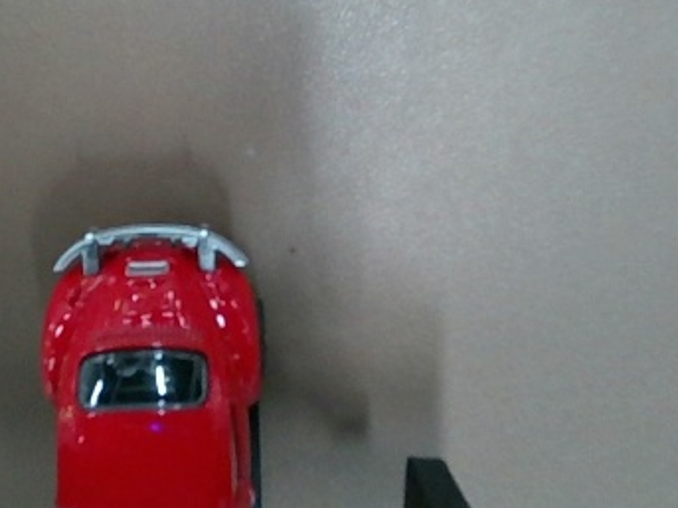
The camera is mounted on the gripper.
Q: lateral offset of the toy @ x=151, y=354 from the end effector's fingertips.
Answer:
left 0.005 m
